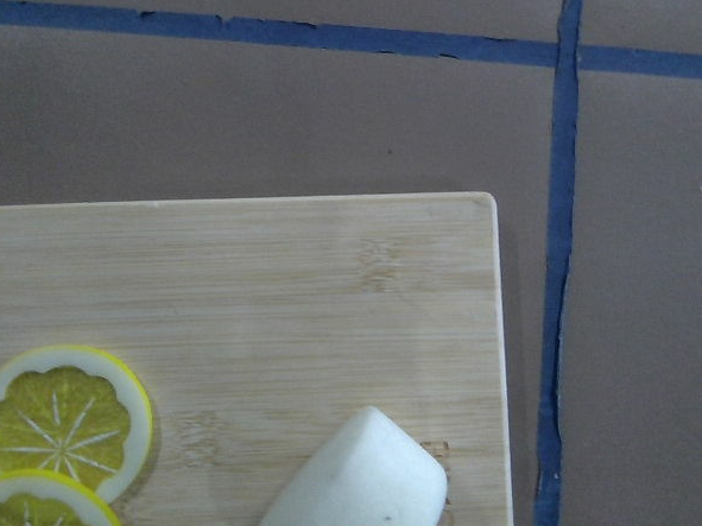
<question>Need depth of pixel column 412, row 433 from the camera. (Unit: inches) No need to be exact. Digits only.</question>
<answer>7</answer>
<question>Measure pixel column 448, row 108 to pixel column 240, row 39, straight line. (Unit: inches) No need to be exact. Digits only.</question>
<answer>3</answer>
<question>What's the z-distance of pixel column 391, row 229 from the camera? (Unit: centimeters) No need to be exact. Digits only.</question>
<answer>19</answer>
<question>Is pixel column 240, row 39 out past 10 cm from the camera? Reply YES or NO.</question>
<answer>YES.</answer>
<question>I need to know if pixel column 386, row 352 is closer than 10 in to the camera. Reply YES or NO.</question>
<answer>YES.</answer>
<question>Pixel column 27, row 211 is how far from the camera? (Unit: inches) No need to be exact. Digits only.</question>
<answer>8</answer>
